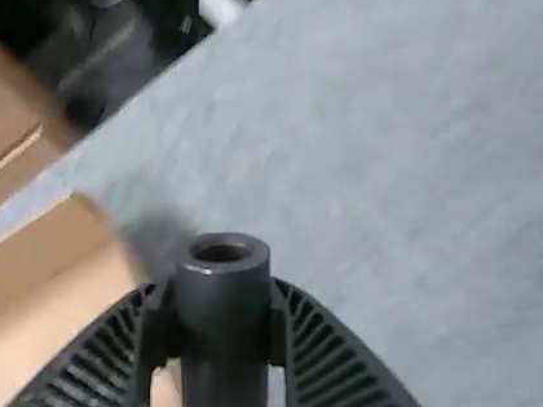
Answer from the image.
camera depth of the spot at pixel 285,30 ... 49.0cm
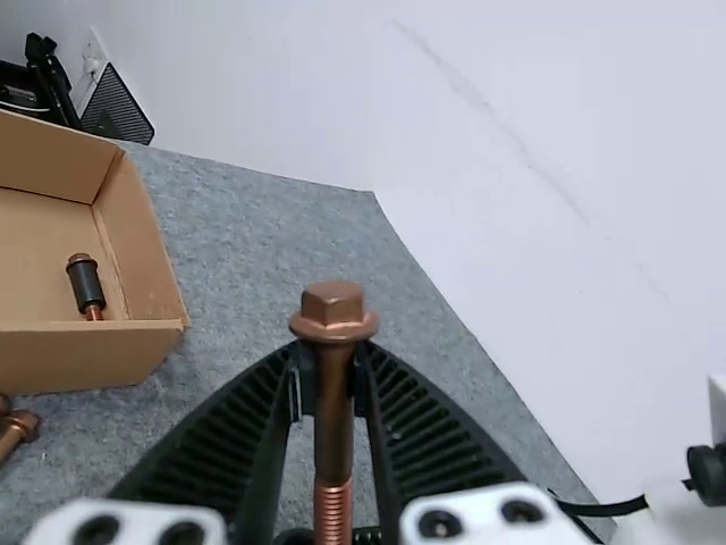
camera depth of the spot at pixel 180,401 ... 38.7cm
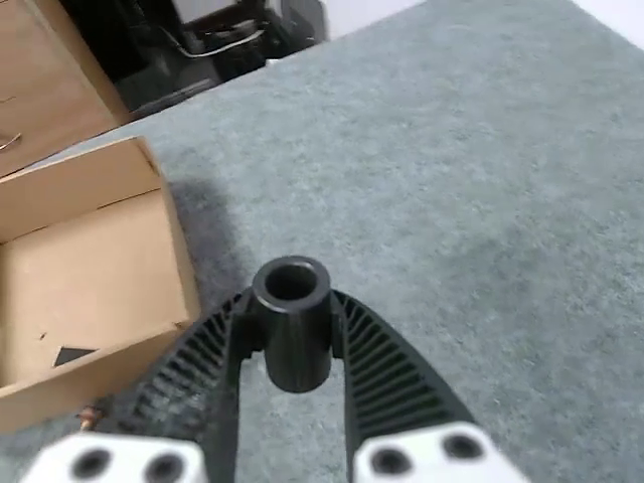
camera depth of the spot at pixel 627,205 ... 35.8cm
